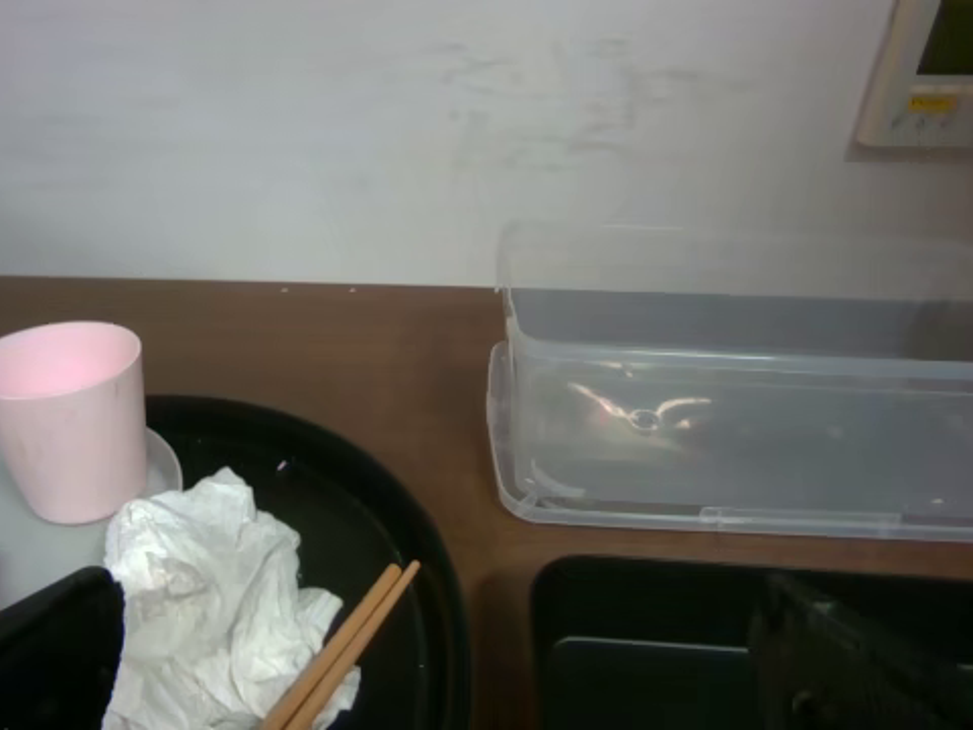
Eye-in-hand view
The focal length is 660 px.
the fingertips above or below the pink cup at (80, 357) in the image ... Below.
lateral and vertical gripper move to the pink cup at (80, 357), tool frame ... 18.6 centimeters left and 6.9 centimeters down.
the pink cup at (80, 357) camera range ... 34.2 centimeters.
